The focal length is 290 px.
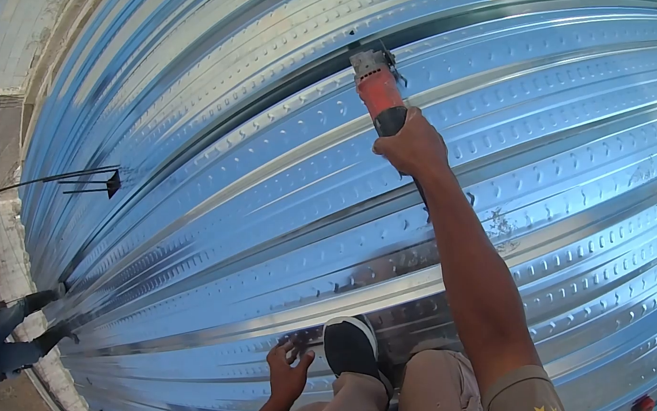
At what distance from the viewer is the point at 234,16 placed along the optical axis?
70.0 cm

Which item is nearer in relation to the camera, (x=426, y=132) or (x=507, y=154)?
(x=426, y=132)

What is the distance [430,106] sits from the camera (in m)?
0.475

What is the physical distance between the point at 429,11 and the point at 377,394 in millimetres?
809

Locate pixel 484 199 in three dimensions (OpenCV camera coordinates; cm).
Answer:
(29.1, -1.6, 49.2)

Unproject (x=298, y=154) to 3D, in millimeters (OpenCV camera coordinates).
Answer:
(-60, -102, 579)

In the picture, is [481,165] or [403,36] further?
[403,36]

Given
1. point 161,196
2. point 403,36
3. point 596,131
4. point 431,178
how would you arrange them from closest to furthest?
point 431,178 → point 596,131 → point 403,36 → point 161,196

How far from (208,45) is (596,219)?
3.682 feet

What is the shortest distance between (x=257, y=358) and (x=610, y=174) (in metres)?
0.950

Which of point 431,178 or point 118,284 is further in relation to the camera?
point 118,284

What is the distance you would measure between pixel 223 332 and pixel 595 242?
3.061ft

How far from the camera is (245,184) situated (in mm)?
623

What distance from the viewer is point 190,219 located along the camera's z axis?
2.257 ft

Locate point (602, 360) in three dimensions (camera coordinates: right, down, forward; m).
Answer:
(0.610, 0.338, 0.360)

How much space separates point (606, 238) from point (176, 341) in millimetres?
1211

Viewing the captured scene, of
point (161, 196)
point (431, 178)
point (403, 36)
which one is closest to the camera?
point (431, 178)

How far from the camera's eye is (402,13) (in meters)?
0.542

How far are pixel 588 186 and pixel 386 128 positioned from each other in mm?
428

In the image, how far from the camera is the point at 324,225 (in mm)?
583

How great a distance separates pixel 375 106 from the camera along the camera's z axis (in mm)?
453

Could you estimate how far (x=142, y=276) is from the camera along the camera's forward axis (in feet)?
2.523

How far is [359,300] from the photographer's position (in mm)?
584
